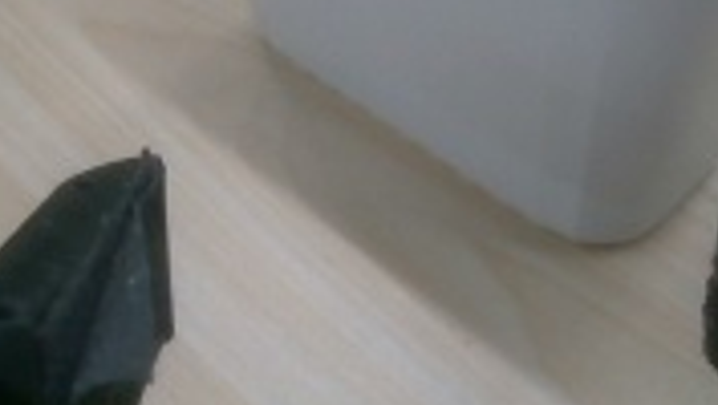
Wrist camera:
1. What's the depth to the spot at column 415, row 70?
217 millimeters
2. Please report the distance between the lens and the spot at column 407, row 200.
238 millimeters
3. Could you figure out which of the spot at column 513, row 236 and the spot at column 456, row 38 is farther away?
the spot at column 513, row 236
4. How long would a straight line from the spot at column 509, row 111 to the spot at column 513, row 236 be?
42 millimeters
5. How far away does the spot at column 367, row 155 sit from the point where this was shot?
249 millimeters
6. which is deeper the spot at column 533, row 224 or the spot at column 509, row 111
the spot at column 533, row 224
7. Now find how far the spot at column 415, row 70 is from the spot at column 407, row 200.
39 millimeters
